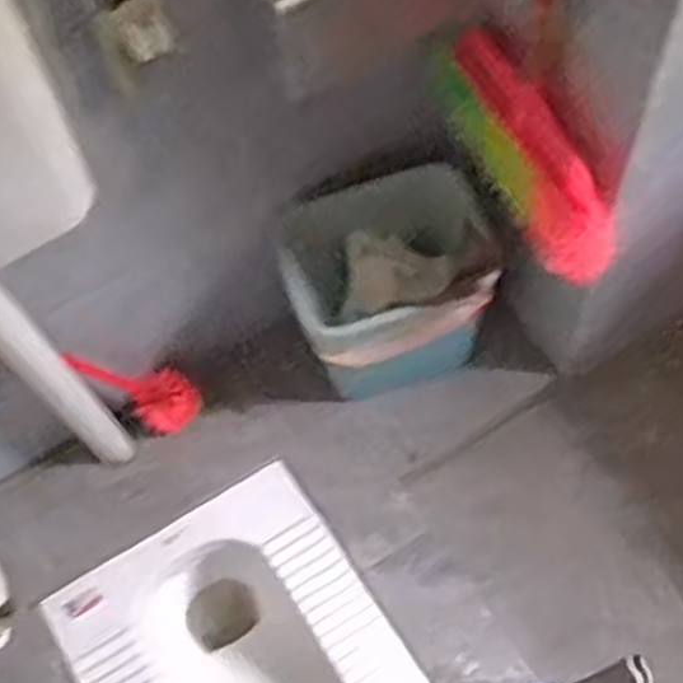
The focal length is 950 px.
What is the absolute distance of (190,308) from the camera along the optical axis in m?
1.42

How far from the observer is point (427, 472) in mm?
1423

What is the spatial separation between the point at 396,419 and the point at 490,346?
7.07 inches

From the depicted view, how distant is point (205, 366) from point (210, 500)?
19.9 centimetres

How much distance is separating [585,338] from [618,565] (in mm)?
343

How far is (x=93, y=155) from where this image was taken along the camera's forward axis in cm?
132.7

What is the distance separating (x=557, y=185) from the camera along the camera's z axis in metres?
1.03

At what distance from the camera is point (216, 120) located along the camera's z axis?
1.32 m

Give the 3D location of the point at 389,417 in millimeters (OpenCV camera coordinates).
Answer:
(74, 117, 1443)

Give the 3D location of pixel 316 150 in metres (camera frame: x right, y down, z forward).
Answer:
(-0.032, -0.247, 1.318)

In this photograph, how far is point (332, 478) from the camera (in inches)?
56.01

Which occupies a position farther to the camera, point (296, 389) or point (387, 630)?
point (296, 389)

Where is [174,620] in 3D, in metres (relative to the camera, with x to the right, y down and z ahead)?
(-0.246, 0.411, 1.383)

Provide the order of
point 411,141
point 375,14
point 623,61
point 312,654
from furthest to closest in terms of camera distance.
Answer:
point 312,654 > point 411,141 > point 375,14 > point 623,61

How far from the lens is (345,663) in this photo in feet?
4.19

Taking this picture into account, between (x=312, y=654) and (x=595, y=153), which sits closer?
(x=595, y=153)

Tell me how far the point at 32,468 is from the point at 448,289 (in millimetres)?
647

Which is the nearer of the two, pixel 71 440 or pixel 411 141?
pixel 411 141

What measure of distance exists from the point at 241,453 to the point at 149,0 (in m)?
0.70

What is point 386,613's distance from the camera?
4.252 feet

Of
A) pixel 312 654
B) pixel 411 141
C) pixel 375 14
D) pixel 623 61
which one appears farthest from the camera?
pixel 312 654

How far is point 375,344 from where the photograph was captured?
124.3cm

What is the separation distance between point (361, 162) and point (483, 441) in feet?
1.47
